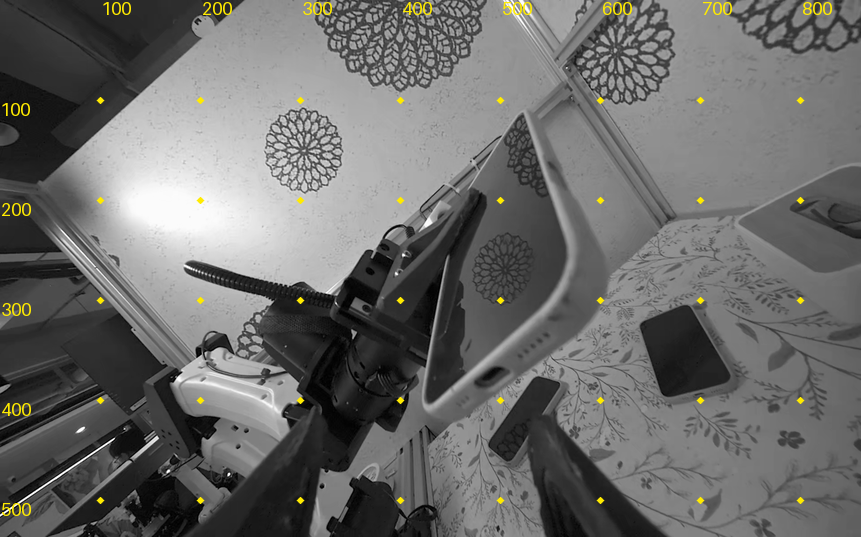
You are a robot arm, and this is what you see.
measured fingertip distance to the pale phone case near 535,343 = 5 cm
